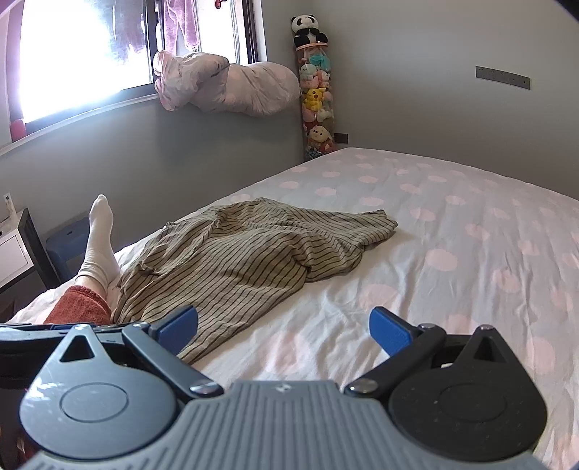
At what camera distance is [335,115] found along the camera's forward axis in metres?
2.11

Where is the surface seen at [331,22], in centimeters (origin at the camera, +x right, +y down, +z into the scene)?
(39.7, -185.0, 167.8)

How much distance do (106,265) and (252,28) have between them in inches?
80.29

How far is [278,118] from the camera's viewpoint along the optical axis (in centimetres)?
193.5

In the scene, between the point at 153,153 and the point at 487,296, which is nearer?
the point at 487,296

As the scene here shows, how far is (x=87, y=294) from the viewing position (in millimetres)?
398

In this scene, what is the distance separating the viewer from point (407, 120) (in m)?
1.77

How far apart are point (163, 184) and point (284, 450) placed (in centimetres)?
163.7

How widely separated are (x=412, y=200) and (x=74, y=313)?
2.713 ft

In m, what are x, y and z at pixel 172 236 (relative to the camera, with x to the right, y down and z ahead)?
(-0.263, -0.018, 0.607)

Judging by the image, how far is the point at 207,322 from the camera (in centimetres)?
39.5

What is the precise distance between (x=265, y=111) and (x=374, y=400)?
191.0 centimetres

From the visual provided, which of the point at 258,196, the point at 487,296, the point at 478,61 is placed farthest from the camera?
the point at 478,61

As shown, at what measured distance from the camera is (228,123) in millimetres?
1644

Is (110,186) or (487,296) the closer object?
(487,296)

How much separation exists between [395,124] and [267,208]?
5.643ft

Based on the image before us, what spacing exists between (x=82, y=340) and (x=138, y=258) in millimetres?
609

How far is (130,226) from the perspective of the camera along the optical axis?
138.6 centimetres

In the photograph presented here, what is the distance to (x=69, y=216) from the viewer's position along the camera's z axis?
109.5 centimetres

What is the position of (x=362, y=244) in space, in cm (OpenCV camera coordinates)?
(15.4, 0.0, 51.6)

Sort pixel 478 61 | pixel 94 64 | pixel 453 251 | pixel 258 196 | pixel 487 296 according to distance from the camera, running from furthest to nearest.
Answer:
pixel 478 61 > pixel 94 64 > pixel 258 196 > pixel 453 251 > pixel 487 296

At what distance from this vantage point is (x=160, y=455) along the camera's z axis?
35 millimetres

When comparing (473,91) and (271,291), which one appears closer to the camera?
(271,291)
